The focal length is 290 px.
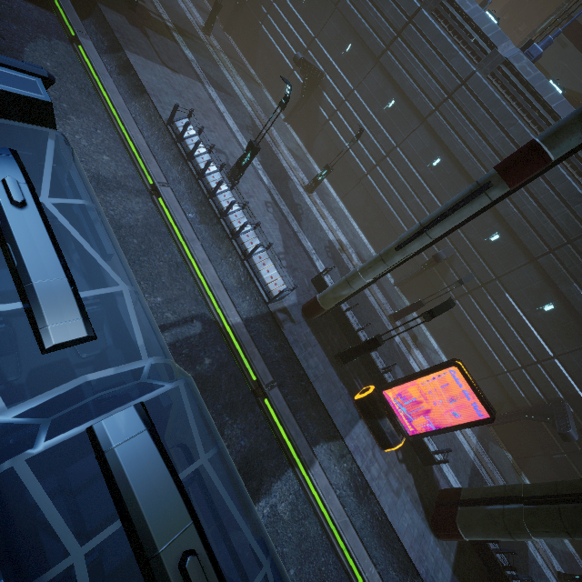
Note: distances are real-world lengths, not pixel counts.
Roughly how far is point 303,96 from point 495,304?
891 inches

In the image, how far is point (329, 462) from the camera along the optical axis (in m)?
11.7

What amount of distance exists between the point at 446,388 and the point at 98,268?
21.7 meters

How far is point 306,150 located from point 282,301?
60.8ft

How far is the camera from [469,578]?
12.3 metres

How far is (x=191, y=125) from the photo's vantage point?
15.1 metres

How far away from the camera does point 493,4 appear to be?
2424 inches

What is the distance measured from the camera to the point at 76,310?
154 inches

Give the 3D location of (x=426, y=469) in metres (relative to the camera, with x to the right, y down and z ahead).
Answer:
(6.57, 8.69, 14.16)

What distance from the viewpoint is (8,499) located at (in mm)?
4617

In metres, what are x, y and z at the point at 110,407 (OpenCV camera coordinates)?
(-3.20, 2.07, 5.16)

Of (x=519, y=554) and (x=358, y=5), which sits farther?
(x=358, y=5)

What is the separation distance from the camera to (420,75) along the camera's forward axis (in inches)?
796

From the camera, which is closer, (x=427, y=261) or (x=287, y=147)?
(x=427, y=261)

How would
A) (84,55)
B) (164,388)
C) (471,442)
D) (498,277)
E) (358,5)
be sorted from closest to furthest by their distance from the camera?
(164,388) → (84,55) → (471,442) → (498,277) → (358,5)

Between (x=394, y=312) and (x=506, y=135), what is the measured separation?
13.1m

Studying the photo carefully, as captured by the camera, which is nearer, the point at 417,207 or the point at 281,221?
the point at 281,221

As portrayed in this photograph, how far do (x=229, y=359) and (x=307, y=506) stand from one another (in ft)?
19.8

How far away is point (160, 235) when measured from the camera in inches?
493

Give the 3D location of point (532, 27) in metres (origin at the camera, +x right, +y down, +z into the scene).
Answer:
(35.37, -38.56, 42.62)

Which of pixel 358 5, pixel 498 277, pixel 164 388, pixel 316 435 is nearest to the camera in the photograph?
pixel 164 388

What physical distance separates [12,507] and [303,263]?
13.9 metres

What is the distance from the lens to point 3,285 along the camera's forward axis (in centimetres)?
507
